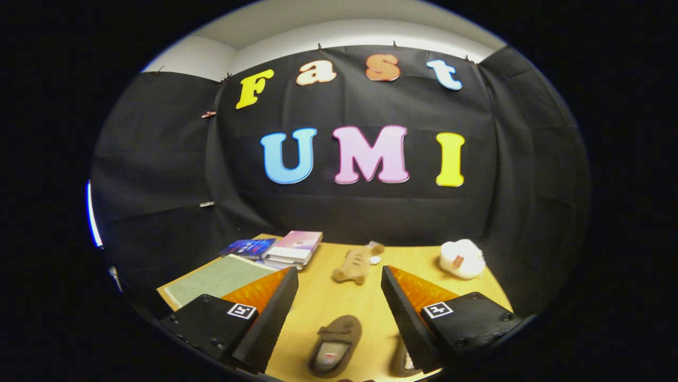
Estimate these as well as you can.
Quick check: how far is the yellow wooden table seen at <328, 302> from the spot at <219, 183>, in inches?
42.3
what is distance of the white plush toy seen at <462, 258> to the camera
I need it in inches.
16.6
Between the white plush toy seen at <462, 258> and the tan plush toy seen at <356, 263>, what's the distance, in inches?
14.1
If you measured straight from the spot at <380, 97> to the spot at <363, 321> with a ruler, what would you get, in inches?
40.7
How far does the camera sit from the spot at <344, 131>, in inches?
31.1
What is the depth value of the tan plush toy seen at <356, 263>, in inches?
21.7
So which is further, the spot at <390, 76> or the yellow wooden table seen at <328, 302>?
spot at <390, 76>
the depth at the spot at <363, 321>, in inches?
13.4
